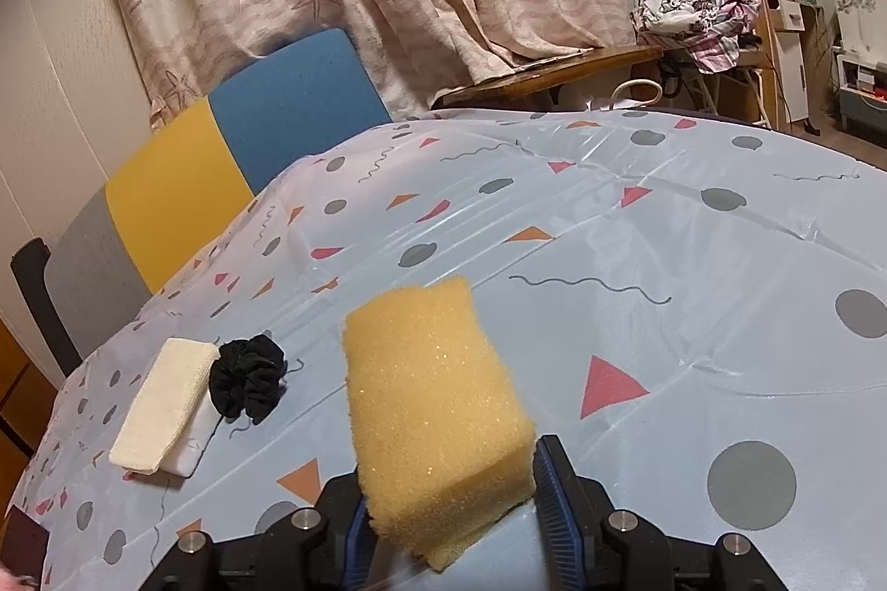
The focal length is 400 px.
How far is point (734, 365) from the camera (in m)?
0.123
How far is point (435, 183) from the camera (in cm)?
37.3
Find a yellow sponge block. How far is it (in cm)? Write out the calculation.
Pixel: (433, 398)
Endpoints: (353, 445), (523, 407)
Size in pixels = √((523 - 353)² + (445 - 407)²) = 174 px
Actual size ≈ 4.4 cm
Depth = focal length · actual size / size in pixels = 400 · 4.4 / 174 = 10.1 cm
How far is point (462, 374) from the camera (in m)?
0.102
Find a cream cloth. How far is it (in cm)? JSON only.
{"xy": [164, 405], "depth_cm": 20.6}
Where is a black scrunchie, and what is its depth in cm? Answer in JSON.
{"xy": [248, 376], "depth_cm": 20.0}
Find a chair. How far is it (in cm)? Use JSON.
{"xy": [241, 148], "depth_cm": 74.5}
